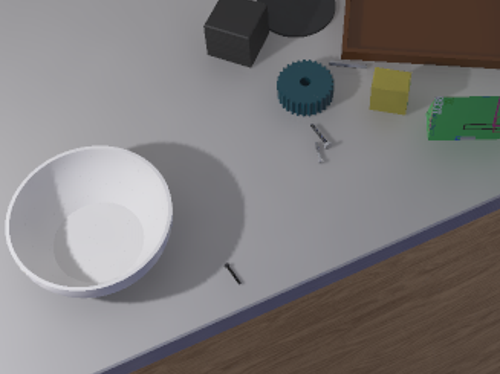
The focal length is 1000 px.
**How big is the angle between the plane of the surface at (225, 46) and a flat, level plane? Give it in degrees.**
90 degrees.

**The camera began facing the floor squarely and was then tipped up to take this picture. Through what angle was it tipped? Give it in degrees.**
31 degrees.

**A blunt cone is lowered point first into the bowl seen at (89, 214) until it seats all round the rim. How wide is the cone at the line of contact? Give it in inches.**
5.6 inches.

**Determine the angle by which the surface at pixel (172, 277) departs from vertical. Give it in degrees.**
90 degrees.

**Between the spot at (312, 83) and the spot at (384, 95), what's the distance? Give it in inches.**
3.0 inches.

